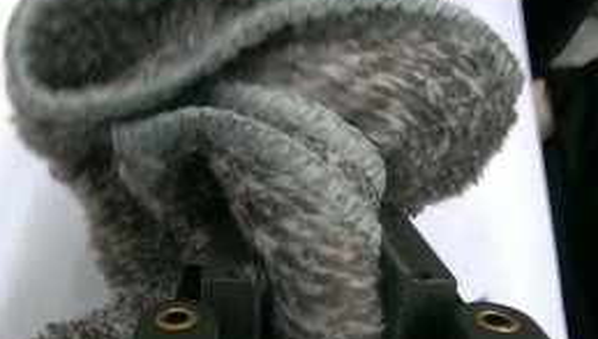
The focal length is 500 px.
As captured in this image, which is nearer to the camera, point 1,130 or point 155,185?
point 155,185

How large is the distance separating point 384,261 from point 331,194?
0.014 metres

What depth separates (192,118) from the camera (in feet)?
0.258

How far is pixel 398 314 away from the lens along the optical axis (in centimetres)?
7.4

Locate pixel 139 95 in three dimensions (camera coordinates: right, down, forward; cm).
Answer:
(-2.6, -1.2, 8.1)

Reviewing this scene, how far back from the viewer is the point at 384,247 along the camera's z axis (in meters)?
0.082

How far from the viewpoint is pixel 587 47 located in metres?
1.200

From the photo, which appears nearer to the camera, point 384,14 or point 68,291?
point 384,14

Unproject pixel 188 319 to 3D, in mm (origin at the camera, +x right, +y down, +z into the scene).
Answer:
(-16, 21, 69)

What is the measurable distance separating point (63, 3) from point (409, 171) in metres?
0.065

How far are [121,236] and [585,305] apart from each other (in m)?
0.254

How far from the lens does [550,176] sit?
0.313m

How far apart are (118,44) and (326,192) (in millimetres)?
42

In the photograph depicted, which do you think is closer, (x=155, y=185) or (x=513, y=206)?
(x=155, y=185)

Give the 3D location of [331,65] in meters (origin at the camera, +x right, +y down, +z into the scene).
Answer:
(0.005, -0.017, 0.084)

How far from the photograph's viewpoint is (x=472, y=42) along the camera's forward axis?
0.281 feet

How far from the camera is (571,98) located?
354 mm

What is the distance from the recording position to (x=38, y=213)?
0.544 ft

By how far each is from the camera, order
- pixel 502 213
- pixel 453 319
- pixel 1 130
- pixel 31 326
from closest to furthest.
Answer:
1. pixel 453 319
2. pixel 31 326
3. pixel 1 130
4. pixel 502 213

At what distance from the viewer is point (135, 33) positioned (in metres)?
0.083

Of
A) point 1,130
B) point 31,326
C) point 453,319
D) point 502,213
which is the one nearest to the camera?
point 453,319

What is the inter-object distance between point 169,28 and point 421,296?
0.191 ft

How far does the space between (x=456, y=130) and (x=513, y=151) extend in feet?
0.462
